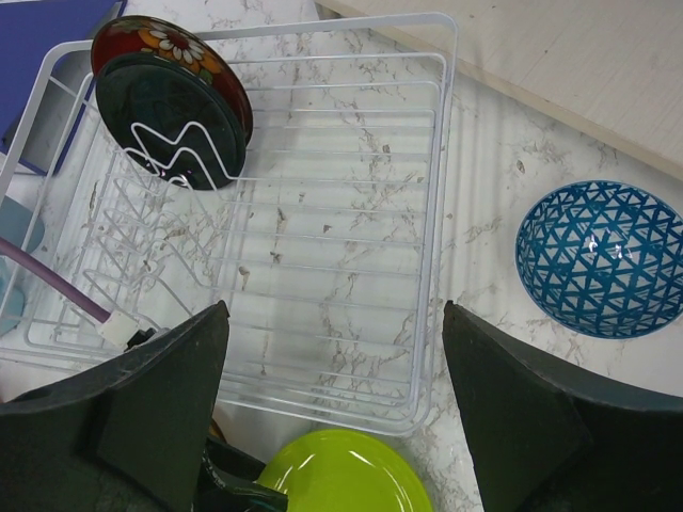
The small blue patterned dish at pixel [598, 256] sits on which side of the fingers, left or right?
Right
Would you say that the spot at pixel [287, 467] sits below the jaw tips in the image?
Yes
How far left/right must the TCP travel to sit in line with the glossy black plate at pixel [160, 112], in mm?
Left by 159 millimetres
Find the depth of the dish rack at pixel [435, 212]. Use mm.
391 millimetres
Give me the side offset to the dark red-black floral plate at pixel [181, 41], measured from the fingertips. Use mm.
Left by 130 millimetres
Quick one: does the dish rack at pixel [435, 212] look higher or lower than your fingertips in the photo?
Higher
